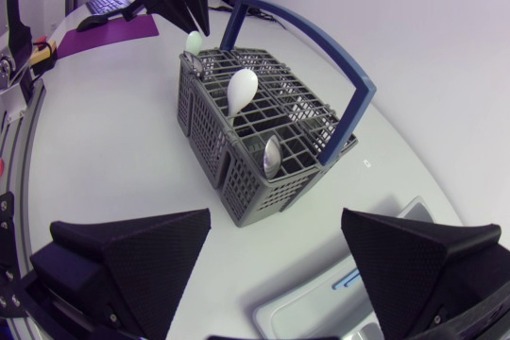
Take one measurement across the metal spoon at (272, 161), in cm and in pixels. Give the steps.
Physical size ≈ 3.4 cm
Edges: (272, 135), (272, 178)
Size in pixels = 178 - 135 = 43 px
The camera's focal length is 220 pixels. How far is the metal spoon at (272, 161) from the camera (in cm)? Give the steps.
Distance = focal length × physical size / size in pixels = 220 × 3.4 / 43 = 17.4 cm
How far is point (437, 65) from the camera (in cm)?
44.6
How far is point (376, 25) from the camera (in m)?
0.549
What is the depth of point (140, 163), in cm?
25.5
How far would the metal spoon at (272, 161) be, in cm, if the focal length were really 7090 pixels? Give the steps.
Distance = focal length × physical size / size in pixels = 7090 × 3.4 / 43 = 560.6 cm
